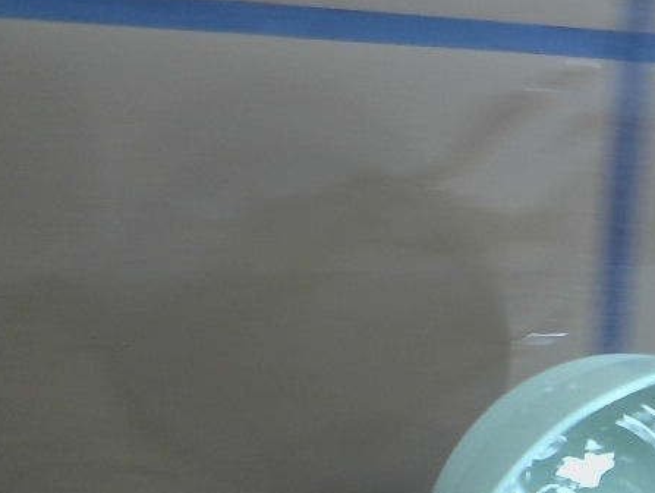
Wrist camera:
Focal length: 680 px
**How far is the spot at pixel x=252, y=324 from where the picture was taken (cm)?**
It's 21.9 cm away.

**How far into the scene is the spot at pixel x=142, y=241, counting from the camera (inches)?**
Estimated at 8.3 in.

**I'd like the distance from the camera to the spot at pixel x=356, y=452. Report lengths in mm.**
Roughly 228 mm.

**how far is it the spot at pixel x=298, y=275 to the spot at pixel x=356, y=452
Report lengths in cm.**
Around 6.3 cm, point to point.

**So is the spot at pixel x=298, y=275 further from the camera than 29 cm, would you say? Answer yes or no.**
No.

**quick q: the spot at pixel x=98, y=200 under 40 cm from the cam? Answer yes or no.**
Yes.

